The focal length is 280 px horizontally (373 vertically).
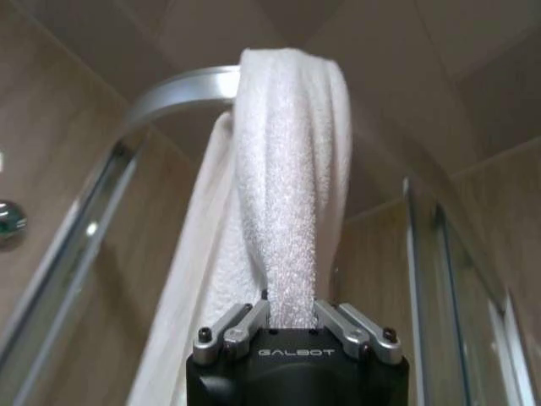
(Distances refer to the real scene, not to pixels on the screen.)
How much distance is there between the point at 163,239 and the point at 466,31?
3.367 feet

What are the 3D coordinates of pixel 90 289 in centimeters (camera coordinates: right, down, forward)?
(-56.4, 19.1, 83.4)

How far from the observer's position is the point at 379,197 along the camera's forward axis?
1.069 m

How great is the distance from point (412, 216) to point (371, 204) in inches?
24.45

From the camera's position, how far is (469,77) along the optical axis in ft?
2.357

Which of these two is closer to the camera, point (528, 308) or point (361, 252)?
point (528, 308)

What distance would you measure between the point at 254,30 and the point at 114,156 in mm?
439

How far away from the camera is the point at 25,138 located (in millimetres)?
802

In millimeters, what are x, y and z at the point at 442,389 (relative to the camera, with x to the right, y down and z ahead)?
(246, 202, 402)

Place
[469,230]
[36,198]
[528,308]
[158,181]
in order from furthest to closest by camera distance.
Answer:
[158,181]
[36,198]
[528,308]
[469,230]

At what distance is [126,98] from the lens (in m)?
1.004

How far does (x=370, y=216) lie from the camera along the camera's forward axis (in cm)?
111.6

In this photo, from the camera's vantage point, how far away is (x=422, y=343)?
408mm

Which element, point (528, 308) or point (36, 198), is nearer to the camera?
point (528, 308)

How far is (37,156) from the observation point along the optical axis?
811 mm

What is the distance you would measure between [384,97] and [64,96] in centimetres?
101.5

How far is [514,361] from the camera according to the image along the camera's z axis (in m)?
0.642
